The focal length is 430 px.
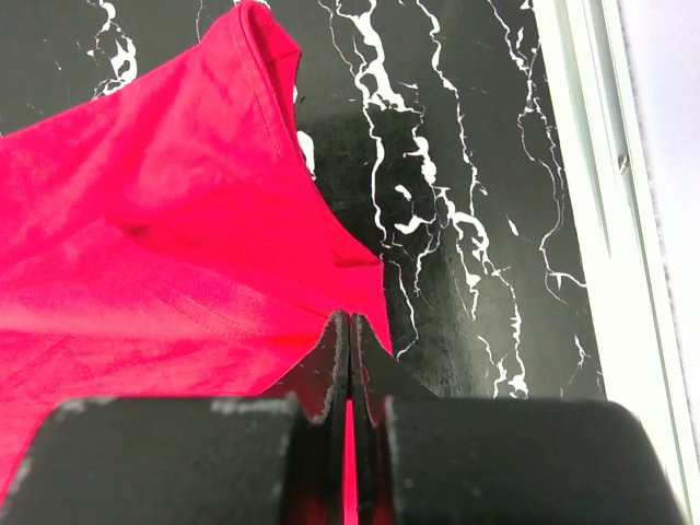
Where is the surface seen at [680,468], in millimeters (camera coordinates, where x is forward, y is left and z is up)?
(282, -217, -134)

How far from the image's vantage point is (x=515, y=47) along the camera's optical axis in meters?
0.25

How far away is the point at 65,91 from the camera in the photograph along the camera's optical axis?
26.6 centimetres

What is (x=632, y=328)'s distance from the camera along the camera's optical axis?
10.71 inches

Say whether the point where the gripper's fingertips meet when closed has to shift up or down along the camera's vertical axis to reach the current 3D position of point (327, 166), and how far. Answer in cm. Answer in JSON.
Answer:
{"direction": "up", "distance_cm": 8.0}

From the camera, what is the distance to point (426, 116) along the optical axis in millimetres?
256

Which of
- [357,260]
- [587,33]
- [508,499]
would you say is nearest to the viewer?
[508,499]

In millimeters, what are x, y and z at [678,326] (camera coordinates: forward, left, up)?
(287, -220, -40)

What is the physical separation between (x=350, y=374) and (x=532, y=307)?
0.649ft

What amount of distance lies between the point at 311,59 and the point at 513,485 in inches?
10.63

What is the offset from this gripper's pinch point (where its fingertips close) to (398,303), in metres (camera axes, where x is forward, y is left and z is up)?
(0.114, -0.029, -0.003)

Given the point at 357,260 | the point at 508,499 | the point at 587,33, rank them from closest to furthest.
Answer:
the point at 508,499
the point at 357,260
the point at 587,33

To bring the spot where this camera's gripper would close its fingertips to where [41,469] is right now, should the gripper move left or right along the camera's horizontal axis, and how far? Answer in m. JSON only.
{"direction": "left", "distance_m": 0.021}

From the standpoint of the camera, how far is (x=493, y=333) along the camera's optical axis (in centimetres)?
26.2

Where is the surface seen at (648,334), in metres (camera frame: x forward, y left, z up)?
(0.279, -0.193, -0.044)

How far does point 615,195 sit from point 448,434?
0.30 m

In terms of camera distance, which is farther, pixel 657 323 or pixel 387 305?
pixel 657 323

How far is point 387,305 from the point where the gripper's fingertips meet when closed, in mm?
114

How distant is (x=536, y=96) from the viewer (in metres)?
0.25

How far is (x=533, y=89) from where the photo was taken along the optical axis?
252 mm

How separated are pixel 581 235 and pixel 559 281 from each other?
0.100 feet

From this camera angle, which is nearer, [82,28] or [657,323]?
[82,28]

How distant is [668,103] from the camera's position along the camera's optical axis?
0.916 ft

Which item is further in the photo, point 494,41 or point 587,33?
point 587,33

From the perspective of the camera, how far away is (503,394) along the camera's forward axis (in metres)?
0.26

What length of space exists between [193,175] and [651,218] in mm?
293

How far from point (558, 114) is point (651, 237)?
110 millimetres
